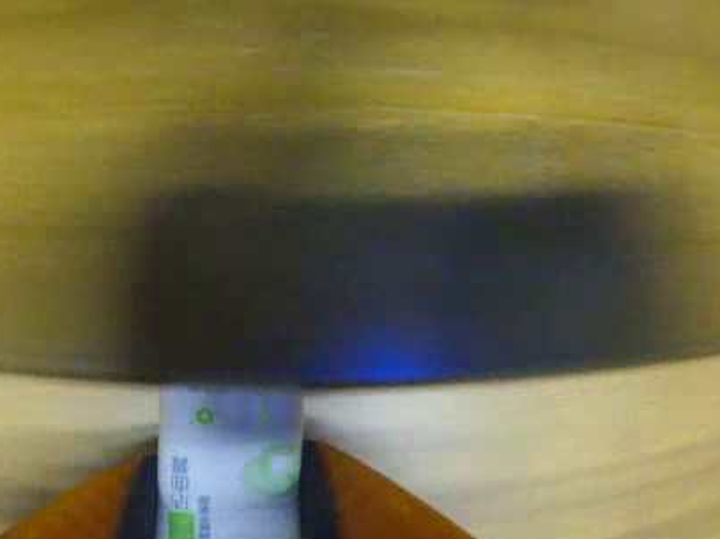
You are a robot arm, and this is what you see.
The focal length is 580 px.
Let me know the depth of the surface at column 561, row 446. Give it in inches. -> About 6.3 in from the camera.
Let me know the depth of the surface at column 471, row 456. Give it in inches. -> About 6.1 in from the camera.
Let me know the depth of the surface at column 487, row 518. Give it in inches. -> About 6.1 in from the camera.
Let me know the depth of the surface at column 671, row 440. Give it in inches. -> About 6.4 in from the camera.
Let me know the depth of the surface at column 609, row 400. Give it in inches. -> About 6.4 in from the camera.
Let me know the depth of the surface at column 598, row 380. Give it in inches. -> About 6.4 in from the camera.
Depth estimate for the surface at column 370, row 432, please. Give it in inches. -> The camera is 5.9 in from the surface at column 370, row 432.
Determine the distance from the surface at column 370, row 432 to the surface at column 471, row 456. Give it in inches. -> Around 1.2 in.
